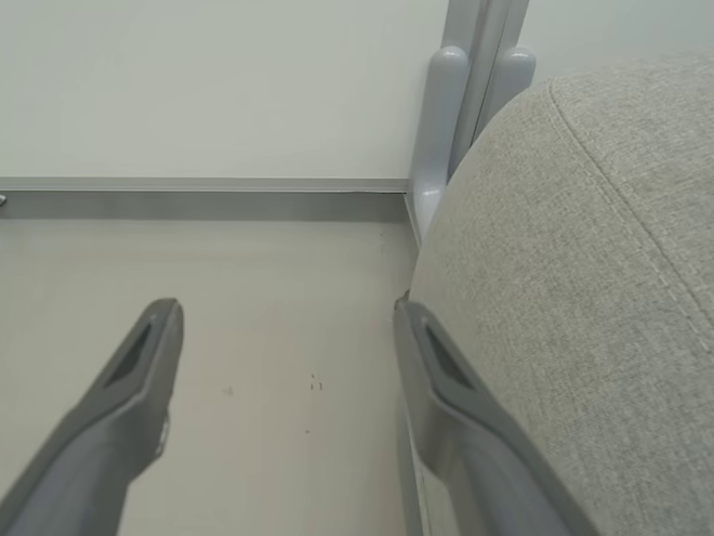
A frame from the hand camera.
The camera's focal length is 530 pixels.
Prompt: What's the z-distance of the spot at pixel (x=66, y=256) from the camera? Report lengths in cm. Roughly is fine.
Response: 59 centimetres

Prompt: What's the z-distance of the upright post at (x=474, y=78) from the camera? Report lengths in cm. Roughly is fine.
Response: 56 centimetres

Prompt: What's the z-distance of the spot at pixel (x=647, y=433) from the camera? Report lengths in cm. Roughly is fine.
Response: 16 centimetres

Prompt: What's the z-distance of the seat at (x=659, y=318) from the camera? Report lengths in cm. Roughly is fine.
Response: 17 centimetres

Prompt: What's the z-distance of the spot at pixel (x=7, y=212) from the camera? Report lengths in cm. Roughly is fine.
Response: 64 centimetres

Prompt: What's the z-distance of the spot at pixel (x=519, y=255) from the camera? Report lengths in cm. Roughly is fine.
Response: 23 centimetres

